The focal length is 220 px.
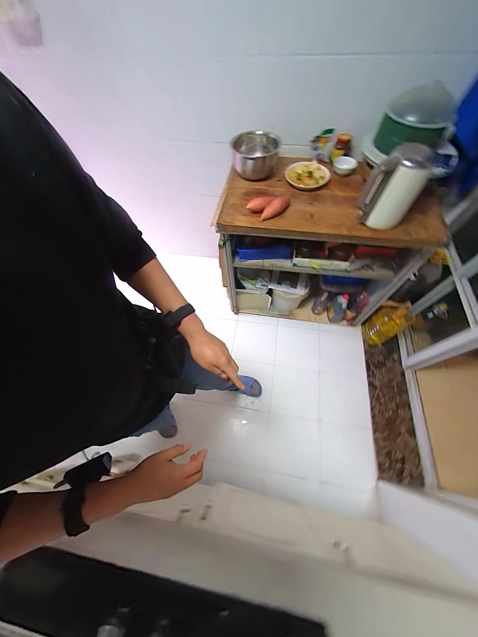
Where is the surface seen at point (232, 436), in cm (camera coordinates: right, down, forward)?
(-4.1, 70.9, 128.9)

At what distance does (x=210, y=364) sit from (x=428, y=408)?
5.064 ft

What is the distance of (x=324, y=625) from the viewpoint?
0.434 metres

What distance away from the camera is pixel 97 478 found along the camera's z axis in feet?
1.249

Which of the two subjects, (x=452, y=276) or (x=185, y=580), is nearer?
(x=185, y=580)

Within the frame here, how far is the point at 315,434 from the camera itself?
48.22 inches

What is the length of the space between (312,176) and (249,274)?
60.7 cm

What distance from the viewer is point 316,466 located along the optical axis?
1.163m

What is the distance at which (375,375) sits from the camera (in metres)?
1.369

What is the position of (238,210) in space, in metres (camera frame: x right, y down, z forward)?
(-0.002, -0.472, 0.939)

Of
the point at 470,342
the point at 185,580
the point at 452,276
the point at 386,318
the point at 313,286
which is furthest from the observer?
the point at 313,286

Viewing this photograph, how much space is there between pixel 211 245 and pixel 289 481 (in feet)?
5.525

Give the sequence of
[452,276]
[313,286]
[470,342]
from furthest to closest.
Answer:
[313,286] → [452,276] → [470,342]

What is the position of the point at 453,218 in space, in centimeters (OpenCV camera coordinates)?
(107.0, -49.7, 107.4)

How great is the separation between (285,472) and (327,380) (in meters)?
0.579

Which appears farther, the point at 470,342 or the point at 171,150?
the point at 171,150

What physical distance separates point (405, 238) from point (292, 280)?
2.266 feet

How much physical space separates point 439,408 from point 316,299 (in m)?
0.964

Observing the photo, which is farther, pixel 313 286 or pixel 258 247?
pixel 313 286

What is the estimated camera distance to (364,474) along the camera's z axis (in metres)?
1.102

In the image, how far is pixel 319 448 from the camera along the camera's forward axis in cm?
119.3

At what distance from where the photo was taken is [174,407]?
1.357 meters

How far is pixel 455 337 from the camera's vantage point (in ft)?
3.358
